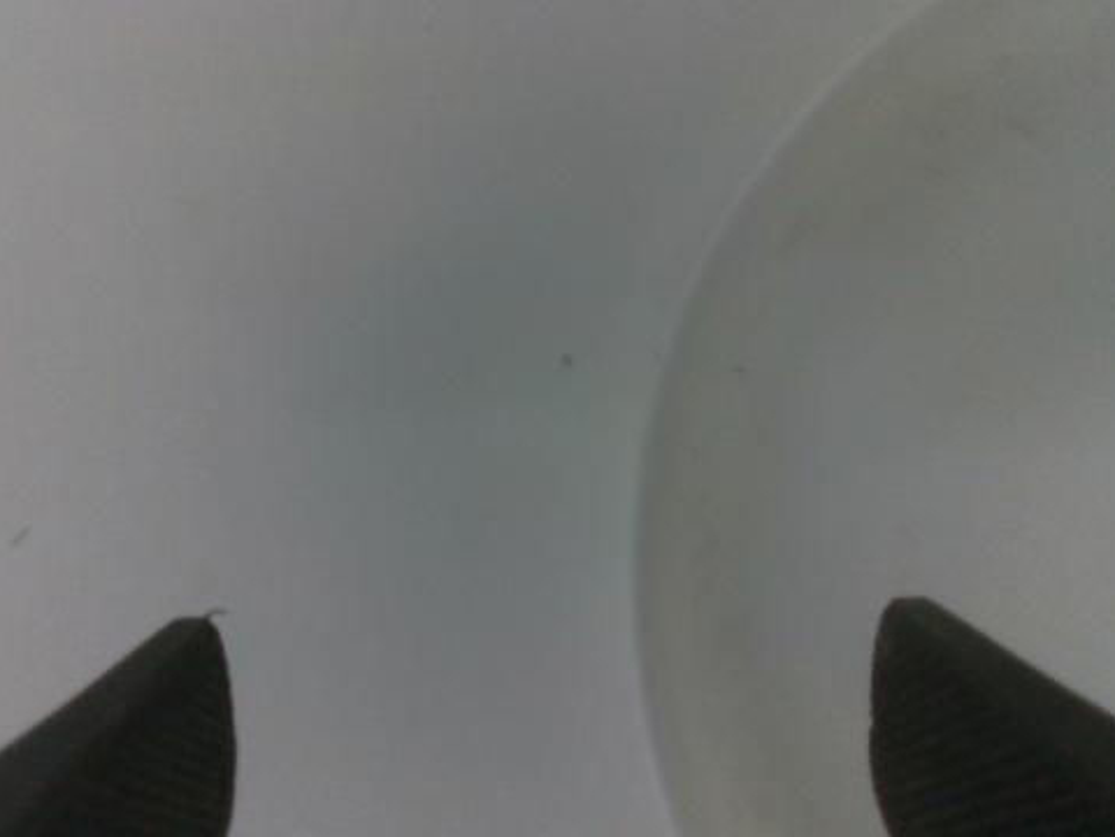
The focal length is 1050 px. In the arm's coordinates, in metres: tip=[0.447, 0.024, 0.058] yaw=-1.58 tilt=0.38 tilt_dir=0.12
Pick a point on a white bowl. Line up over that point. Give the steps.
White bowl: at (981, 398)
Going straight down, the gripper lands at: (566, 600)
Error right in the image ≈ 0.066 m
Error up in the image ≈ 0.029 m
Image right, in the arm's axes = (cos(yaw), sin(yaw)) = (cos(-1.58), sin(-1.58)) = (-0.009, -1.000)
Image up, in the arm's axes = (-sin(yaw), cos(yaw)) = (1.000, -0.009)
Move = error right × image right + error up × image up = 0.066 × (-0.009, -1.000) + 0.029 × (1.000, -0.009) = (0.028, -0.066) m
Goal = tip + move = (0.447, 0.024) + (0.028, -0.066) = (0.475, -0.042) m
Distance to move = √(0.028² + (-0.066)²) = 0.072 m
Lined up before moving (within 0.02 m)? 0.072 ≥ 0.02, so no
